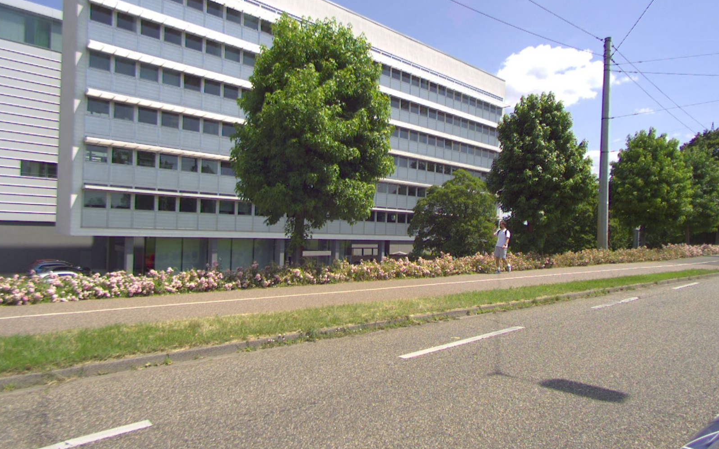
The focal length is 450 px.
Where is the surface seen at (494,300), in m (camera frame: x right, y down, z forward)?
(2.80, 1.52, 9.50)

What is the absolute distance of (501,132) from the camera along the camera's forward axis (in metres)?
21.4

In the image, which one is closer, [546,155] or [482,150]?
[546,155]

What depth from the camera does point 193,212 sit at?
125ft

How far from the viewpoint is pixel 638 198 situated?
2709cm

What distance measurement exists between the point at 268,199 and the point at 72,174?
27924 millimetres

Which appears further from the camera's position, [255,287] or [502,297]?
[255,287]

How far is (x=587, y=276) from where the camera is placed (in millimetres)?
15199

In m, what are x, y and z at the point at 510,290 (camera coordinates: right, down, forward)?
(3.60, 1.51, 10.92)

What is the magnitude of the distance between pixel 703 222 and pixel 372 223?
2993cm

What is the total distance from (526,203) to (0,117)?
48.7 metres

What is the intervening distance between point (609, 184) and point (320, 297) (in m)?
26.3

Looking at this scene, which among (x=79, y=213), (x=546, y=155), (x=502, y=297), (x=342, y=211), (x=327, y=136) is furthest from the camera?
(x=79, y=213)

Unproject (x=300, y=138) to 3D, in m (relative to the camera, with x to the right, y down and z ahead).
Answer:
(-1.49, -2.08, 11.19)

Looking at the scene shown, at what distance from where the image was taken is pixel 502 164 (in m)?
20.0

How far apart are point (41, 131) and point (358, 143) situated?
1795 inches

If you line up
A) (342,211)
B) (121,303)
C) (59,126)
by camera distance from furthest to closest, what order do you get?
(59,126), (342,211), (121,303)

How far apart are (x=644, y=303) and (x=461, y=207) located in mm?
29015

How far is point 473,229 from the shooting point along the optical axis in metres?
37.7

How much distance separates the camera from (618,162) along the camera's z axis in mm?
29347

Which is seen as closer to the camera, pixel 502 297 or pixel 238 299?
pixel 238 299

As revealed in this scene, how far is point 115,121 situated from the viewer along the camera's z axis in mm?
33885

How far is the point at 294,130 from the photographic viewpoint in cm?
1117
